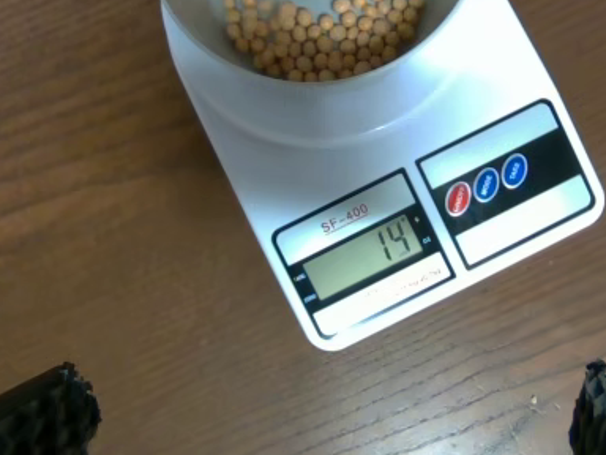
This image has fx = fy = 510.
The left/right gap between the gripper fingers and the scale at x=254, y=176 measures four centimetres to the left.
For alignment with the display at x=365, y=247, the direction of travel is right.
